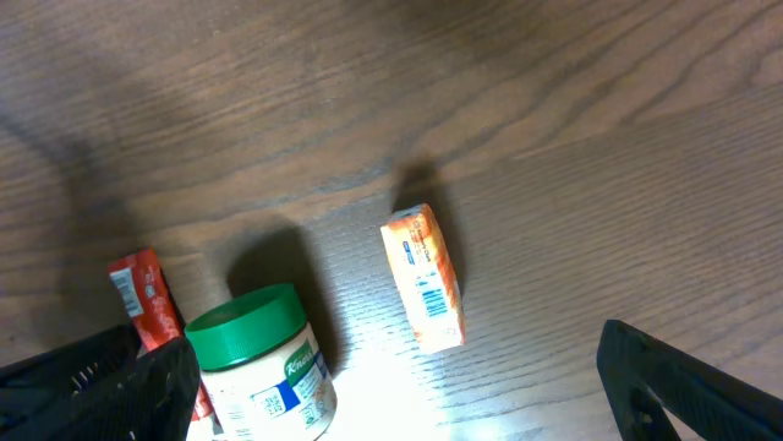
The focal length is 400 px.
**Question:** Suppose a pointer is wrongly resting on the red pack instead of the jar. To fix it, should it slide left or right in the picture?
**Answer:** right

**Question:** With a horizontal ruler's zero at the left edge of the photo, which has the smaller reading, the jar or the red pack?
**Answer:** the red pack

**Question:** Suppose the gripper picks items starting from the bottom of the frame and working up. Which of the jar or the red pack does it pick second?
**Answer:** the red pack

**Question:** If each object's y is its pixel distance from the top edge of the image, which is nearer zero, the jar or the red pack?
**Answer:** the red pack

